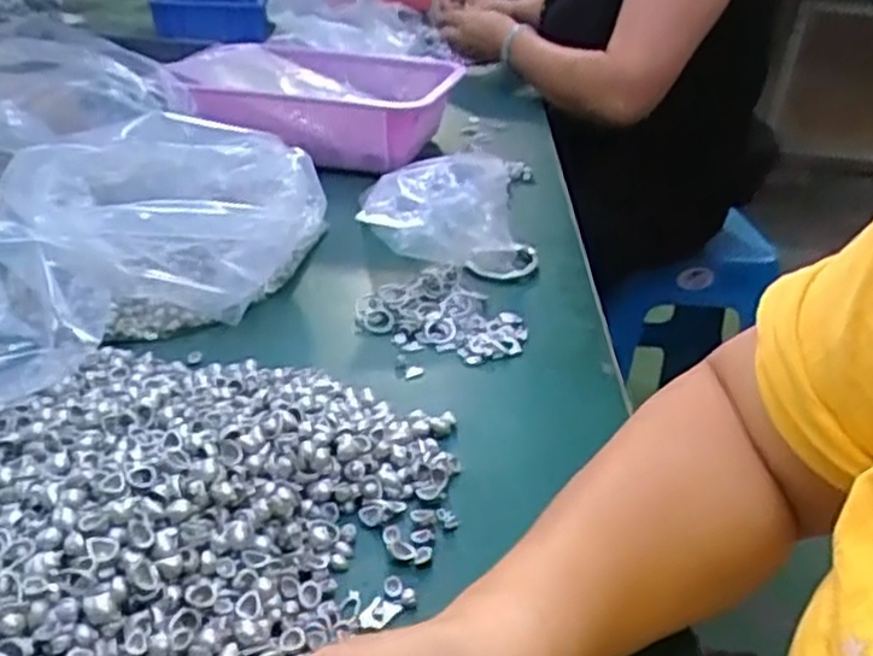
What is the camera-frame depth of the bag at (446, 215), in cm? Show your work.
Edges: (355, 216), (536, 261)
Real span across the view ≈ 15.3 cm
Apparent span = √((536 - 355)² + (261 - 216)²) = 187 px
Focal length ≈ 820 px
Depth = focal length × real span / apparent span = 820 × 15.3 / 187 = 67.1 cm
